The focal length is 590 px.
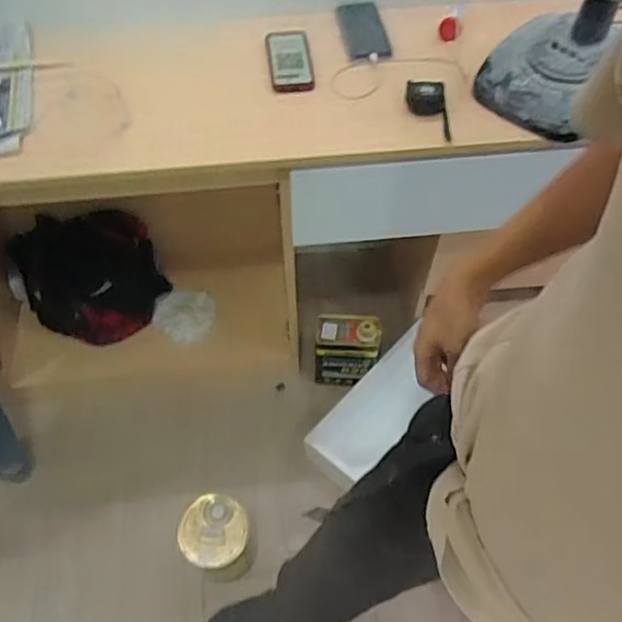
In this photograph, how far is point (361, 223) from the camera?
1.183 metres

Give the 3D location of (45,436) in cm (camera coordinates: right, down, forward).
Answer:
(-72.5, 34.4, 160.9)

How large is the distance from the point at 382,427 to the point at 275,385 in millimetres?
377

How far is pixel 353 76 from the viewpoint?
3.678 ft

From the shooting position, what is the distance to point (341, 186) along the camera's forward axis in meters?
1.089

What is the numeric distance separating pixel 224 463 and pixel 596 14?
4.512 feet

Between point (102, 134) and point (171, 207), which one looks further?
point (171, 207)

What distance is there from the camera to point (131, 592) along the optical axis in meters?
1.482

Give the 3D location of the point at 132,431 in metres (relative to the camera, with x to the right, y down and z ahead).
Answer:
(-0.504, 0.341, 1.665)

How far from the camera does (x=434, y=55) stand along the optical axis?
115.9 cm

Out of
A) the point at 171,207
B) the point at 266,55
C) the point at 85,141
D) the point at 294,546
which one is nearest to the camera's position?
the point at 85,141

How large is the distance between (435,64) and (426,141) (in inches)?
7.67

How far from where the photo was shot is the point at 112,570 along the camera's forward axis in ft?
4.932

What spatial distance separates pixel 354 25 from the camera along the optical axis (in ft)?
3.869

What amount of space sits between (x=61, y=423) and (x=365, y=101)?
1.170m

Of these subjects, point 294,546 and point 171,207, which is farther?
point 171,207

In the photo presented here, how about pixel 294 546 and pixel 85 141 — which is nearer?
pixel 85 141

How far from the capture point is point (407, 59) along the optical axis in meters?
1.153

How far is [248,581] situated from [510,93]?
49.96 inches

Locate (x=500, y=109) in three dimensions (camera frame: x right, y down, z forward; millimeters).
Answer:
(340, -360, 1081)

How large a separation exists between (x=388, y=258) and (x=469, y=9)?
0.779 meters

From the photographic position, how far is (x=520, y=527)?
41.0 centimetres

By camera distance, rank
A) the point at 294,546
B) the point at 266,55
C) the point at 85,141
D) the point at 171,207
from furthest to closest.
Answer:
the point at 171,207
the point at 294,546
the point at 266,55
the point at 85,141
